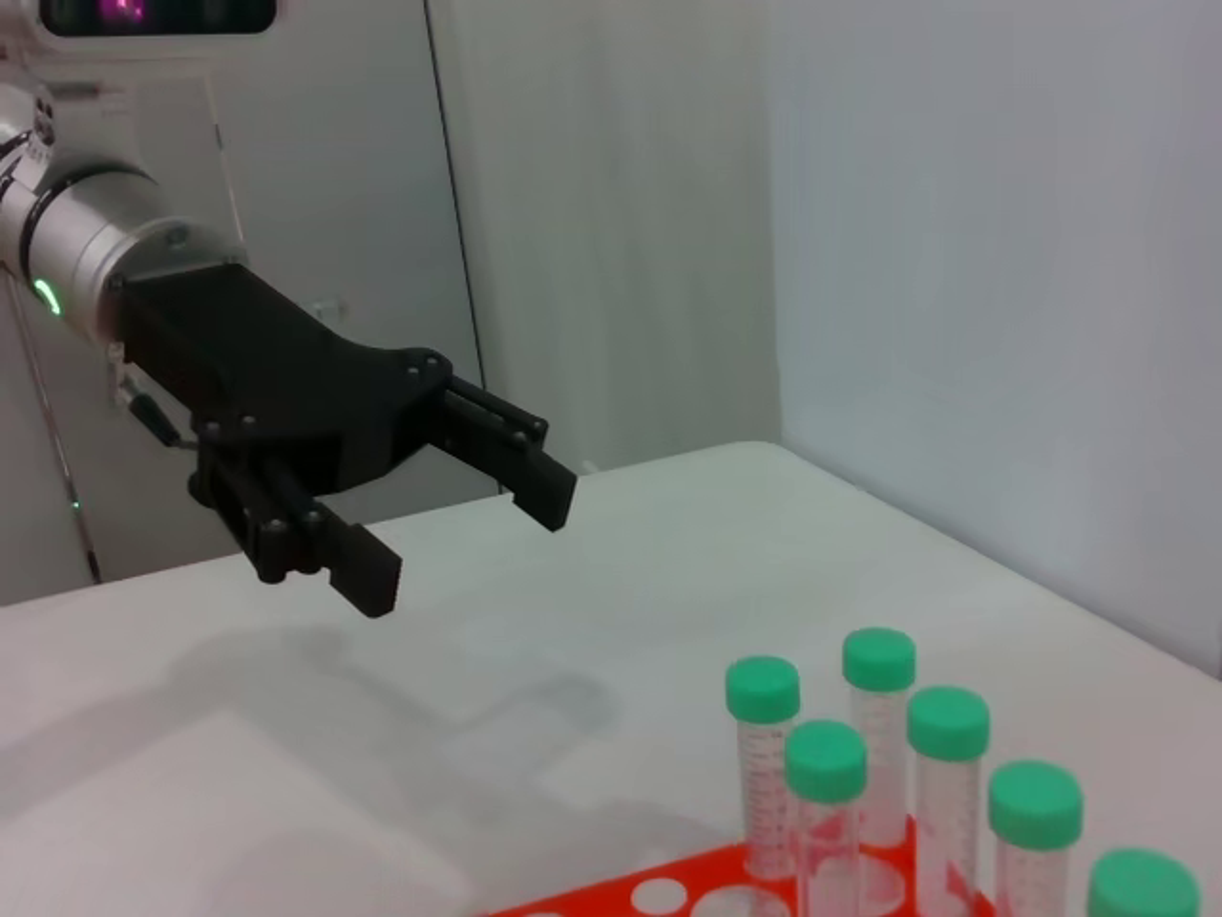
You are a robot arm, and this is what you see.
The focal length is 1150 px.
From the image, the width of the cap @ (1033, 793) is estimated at 0.021 m.
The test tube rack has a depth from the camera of 0.365 m.
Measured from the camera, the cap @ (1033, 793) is 0.271 m away.
